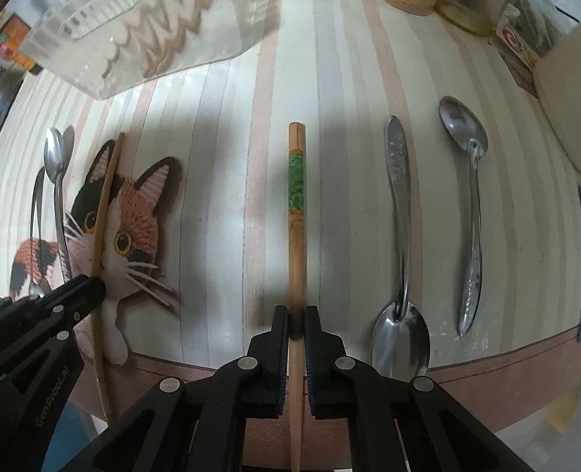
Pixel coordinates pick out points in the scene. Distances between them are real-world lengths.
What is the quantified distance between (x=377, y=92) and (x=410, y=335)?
15.0 centimetres

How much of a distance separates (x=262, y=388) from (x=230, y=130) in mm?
137

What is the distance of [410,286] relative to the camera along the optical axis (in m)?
0.126

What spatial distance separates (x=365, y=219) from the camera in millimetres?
132

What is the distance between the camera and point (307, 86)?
0.143 m

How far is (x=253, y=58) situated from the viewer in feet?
0.487

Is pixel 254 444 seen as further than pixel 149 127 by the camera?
No

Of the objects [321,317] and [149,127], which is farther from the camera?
[149,127]

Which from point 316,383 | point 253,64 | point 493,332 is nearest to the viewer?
point 316,383

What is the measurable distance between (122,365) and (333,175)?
0.615 ft

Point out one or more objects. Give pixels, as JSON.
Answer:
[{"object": "mottled green band", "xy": [297, 182]}]

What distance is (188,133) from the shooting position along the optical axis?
0.476ft

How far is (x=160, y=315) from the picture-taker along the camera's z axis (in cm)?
13.4

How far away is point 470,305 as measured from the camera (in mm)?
118

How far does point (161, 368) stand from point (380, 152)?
18.9cm

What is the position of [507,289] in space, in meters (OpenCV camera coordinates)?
(0.145, 0.034, 0.120)

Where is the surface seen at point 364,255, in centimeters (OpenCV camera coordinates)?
(3.9, 1.0, 13.0)

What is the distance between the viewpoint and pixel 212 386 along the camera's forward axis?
0.208 feet
